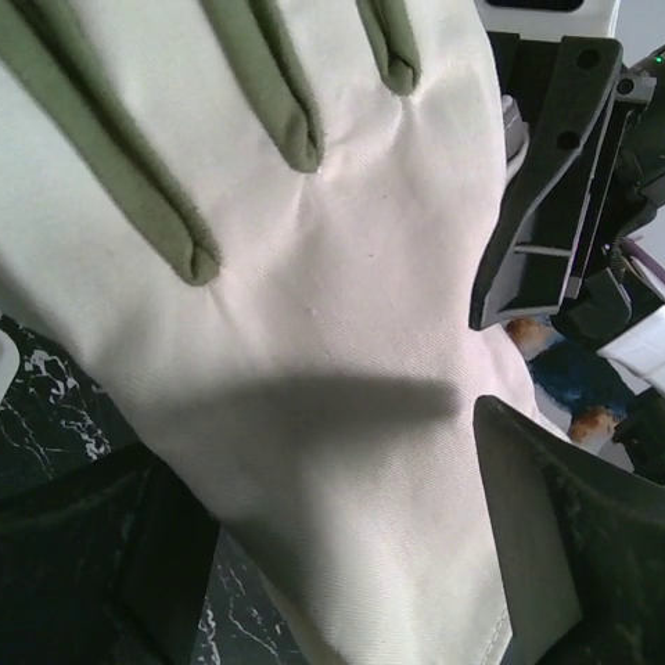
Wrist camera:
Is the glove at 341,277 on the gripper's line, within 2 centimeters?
No

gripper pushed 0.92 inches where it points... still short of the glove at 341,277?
No

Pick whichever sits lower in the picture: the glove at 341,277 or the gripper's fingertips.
The gripper's fingertips

